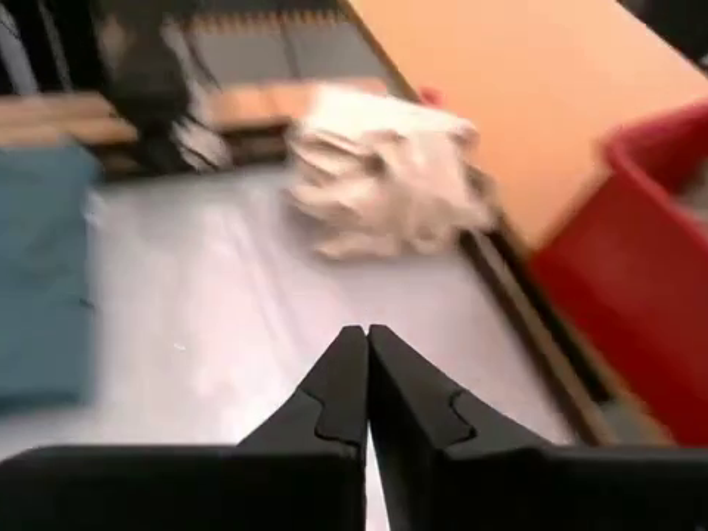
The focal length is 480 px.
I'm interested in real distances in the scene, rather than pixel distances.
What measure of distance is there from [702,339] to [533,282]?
0.209 m

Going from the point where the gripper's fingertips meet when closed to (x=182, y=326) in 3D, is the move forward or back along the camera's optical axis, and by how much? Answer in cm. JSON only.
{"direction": "forward", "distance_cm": 40.8}

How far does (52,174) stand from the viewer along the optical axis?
1.543 feet

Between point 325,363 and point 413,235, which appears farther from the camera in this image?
point 413,235

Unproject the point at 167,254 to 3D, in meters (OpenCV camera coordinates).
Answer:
(-0.227, -0.014, 0.565)

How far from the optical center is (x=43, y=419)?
0.424m

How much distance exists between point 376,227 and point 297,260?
109 mm

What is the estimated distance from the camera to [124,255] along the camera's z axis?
0.548 metres

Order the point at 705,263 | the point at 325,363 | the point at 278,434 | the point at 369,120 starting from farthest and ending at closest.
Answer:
the point at 369,120 → the point at 705,263 → the point at 325,363 → the point at 278,434

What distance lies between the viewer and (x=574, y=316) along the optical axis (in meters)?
0.623

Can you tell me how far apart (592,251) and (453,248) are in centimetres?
17.7

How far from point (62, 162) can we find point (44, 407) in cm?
24.9

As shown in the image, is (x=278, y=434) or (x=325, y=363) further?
(x=325, y=363)

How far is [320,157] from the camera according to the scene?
0.597m

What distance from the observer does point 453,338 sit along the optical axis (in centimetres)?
60.1

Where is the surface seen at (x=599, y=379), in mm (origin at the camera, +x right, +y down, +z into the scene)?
(299, 140, 606)

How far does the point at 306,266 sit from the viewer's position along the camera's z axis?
607 millimetres

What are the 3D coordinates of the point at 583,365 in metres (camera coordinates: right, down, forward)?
(0.283, 0.123, 0.613)

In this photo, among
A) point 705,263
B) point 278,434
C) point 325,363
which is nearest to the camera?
point 278,434

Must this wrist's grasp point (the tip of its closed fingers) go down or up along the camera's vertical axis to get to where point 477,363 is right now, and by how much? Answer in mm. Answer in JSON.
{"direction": "down", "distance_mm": 99}

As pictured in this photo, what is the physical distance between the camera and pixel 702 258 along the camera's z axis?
462 millimetres

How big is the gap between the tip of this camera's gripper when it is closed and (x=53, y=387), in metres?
0.398

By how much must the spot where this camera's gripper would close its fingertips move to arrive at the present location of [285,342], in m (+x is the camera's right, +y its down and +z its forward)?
(-0.081, 0.069, 0.429)

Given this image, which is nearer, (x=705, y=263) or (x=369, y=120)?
(x=705, y=263)

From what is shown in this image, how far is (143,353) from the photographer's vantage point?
1.602 ft

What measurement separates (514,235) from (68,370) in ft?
1.867

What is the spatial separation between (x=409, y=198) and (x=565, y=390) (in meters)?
0.295
